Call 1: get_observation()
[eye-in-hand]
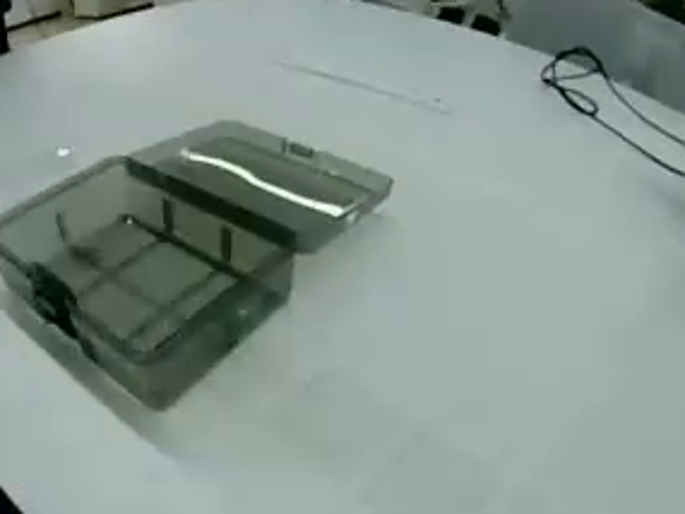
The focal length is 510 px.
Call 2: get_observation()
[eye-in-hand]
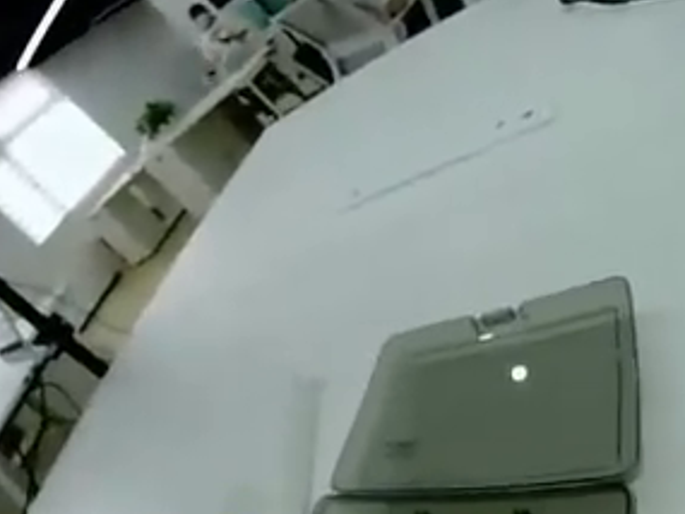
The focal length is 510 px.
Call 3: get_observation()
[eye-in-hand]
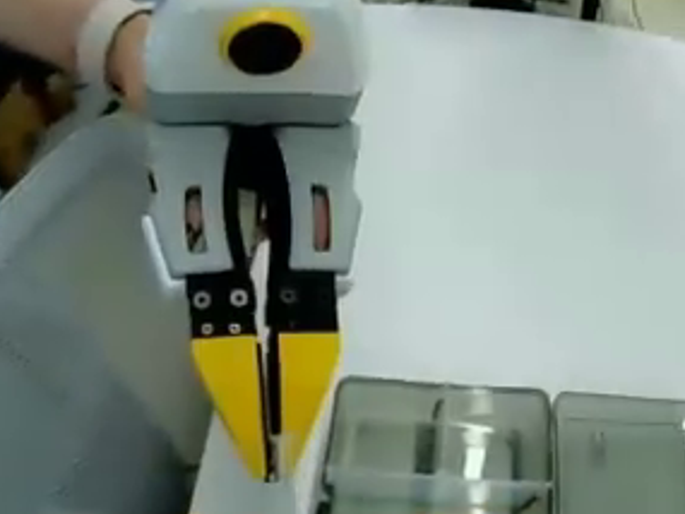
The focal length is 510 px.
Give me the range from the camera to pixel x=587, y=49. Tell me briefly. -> About 23.5 inches.
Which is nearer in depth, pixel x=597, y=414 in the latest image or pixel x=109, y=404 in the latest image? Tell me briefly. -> Looks like pixel x=597, y=414 in the latest image.
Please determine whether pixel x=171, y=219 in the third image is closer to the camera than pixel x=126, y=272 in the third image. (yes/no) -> yes
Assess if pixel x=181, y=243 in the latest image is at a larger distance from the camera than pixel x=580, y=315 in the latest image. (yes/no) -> no
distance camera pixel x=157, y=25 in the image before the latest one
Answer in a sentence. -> It's about 218.9 inches away.
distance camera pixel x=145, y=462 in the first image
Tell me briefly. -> 10.1 inches, roughly.
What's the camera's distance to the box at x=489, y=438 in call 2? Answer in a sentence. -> The depth is 9.2 inches.
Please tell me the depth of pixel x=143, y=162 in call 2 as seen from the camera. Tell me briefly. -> About 153.1 inches from the camera.
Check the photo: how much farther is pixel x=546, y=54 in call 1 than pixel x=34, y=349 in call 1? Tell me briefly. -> Something like 31.0 inches.
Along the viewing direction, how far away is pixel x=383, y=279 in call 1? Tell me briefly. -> Looks like 16.2 inches.
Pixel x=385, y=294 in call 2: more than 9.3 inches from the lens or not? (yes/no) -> yes
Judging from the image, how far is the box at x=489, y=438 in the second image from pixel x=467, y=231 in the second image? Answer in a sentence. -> I get 8.7 inches.
